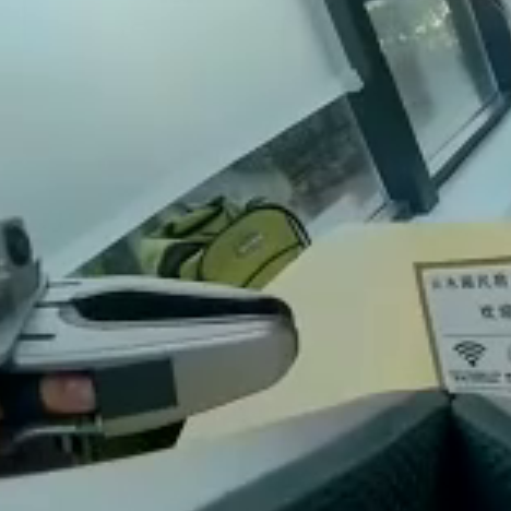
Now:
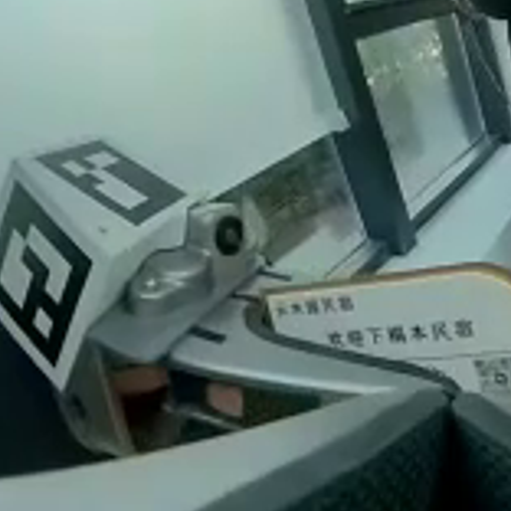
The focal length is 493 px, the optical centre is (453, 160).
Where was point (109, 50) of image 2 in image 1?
[117, 22]
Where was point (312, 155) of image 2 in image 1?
[327, 118]
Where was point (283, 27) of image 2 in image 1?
out of view
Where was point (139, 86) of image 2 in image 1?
[150, 56]
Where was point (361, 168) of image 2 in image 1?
[378, 128]
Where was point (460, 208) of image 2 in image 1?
[478, 164]
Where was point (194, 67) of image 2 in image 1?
[204, 34]
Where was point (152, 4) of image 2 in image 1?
out of view
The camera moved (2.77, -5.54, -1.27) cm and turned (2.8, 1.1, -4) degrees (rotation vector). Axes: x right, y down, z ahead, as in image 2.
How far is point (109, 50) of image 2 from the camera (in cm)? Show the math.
Same point in image 1: (117, 22)
Lens distortion: too large to triangulate
Depth ≈ 82.1 cm
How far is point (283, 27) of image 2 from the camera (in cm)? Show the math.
Same point in image 1: out of view, so can't triangulate
Depth ≈ 120.8 cm
